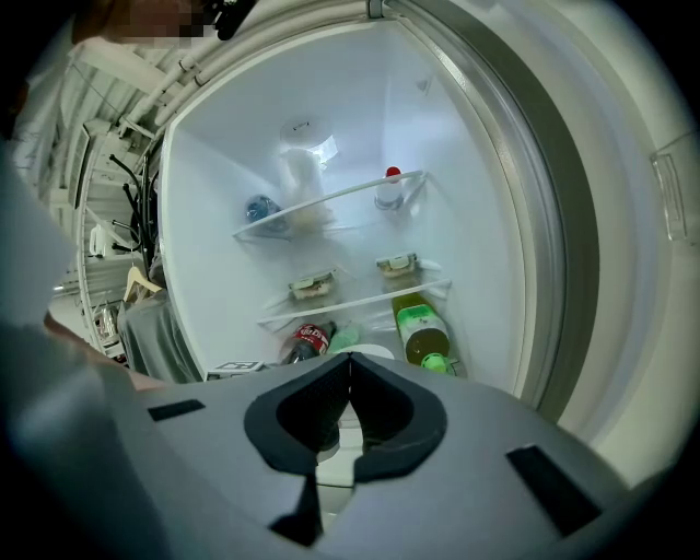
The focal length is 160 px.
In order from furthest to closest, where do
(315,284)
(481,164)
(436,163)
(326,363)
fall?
(315,284) > (436,163) > (481,164) > (326,363)

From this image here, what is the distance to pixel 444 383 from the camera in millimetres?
65

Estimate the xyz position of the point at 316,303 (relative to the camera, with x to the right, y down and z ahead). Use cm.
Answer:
(-9.5, 7.2, 43.7)

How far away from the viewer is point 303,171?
14.12 inches

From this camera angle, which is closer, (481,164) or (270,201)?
(481,164)

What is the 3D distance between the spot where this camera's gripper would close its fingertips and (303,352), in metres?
0.276

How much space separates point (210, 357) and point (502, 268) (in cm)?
41.8

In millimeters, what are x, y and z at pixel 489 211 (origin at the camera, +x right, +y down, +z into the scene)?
(148, -70, 140)

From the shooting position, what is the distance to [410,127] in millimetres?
228

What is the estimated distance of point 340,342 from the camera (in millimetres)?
449

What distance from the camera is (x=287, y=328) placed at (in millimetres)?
436

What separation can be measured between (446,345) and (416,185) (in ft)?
1.040

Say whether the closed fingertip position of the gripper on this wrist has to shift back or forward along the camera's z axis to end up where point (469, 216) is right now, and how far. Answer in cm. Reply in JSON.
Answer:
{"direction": "forward", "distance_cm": 7.0}

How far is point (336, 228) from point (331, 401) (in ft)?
1.749

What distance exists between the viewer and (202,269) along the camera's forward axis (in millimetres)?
230

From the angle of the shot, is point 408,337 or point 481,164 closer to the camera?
point 481,164

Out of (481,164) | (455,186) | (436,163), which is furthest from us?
(436,163)

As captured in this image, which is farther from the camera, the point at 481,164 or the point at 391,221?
the point at 391,221

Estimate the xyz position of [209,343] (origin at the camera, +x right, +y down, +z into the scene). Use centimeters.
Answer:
(-23.1, 10.9, 20.9)

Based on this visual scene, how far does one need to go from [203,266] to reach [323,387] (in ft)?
0.982

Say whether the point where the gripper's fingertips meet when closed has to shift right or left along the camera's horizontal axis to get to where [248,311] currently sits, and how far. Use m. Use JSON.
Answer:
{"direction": "left", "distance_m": 0.214}

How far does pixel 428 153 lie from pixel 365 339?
506 millimetres

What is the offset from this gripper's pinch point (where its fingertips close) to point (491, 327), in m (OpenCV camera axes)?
(0.193, 0.014, 0.070)

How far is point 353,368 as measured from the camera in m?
0.096

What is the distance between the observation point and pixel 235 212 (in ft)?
1.069

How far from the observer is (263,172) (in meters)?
0.409
